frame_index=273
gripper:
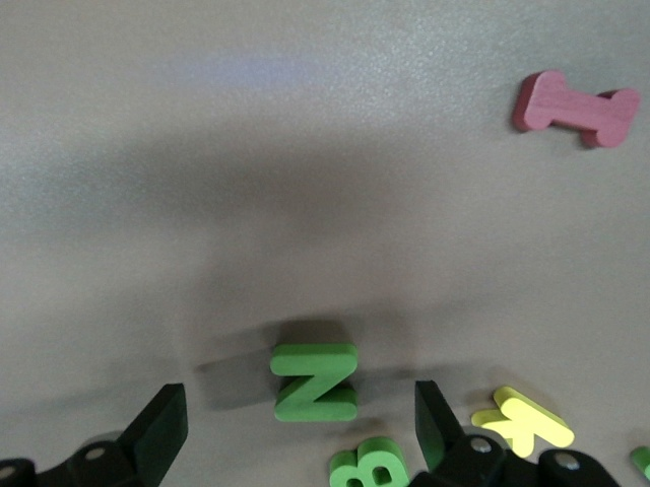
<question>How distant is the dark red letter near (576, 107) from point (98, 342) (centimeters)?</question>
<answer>Approx. 18.9cm.</answer>
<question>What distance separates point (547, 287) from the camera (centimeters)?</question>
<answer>Approx. 14.5cm.</answer>
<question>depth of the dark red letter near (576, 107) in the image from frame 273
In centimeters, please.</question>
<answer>Approx. 12.1cm.</answer>
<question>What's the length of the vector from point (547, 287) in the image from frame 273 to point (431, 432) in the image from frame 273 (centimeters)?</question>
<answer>Approx. 6.9cm.</answer>
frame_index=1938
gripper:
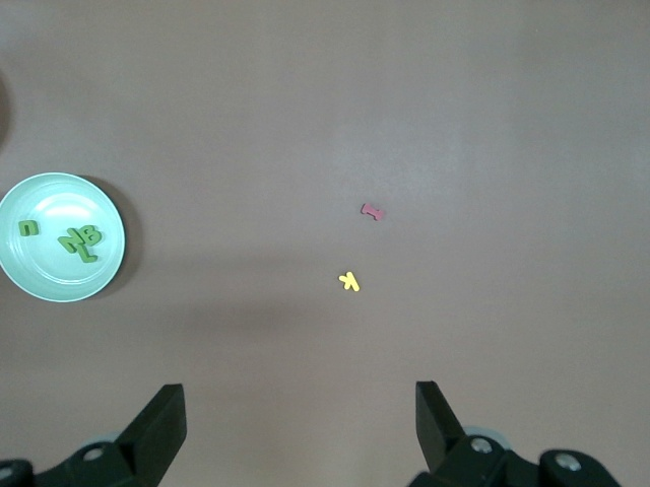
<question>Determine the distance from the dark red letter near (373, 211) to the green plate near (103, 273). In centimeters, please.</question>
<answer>Approx. 41.0cm.</answer>
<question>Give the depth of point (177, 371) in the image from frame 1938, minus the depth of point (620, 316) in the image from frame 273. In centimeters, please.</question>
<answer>46.1cm.</answer>
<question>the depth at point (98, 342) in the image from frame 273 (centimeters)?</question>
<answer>Approx. 15.2cm.</answer>
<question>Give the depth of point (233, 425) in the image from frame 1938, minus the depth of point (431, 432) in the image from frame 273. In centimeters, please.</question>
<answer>49.8cm.</answer>
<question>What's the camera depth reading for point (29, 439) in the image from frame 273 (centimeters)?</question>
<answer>Approx. 16.8cm.</answer>
